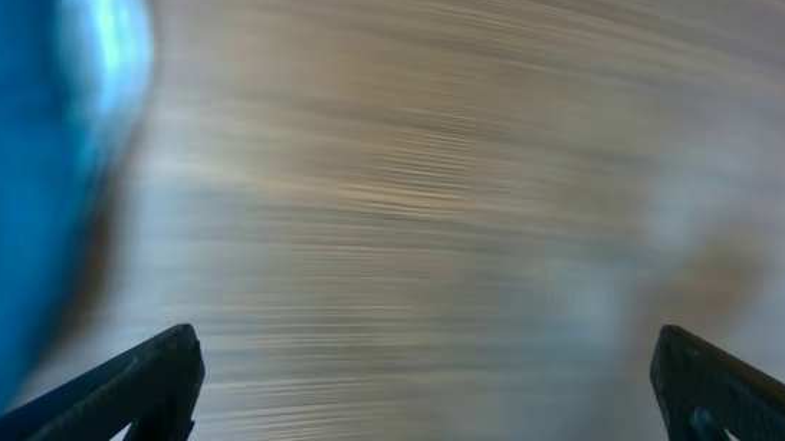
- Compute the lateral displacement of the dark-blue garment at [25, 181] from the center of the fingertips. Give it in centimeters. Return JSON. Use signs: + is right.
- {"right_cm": -15.4}
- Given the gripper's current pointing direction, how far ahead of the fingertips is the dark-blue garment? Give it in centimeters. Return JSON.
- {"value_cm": 8.7}
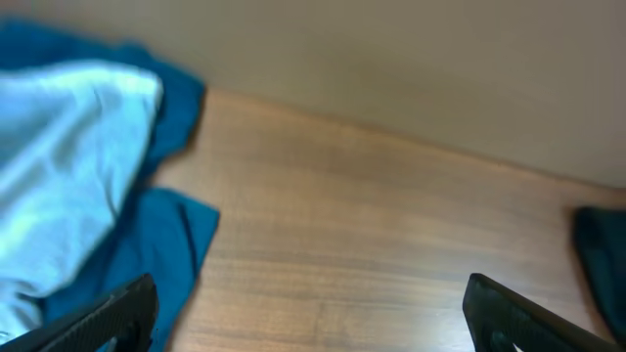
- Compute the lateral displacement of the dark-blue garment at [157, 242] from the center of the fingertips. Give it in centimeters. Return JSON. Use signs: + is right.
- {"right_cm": -18.6}
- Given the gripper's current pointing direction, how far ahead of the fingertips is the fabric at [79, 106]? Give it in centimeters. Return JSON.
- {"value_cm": 29.9}
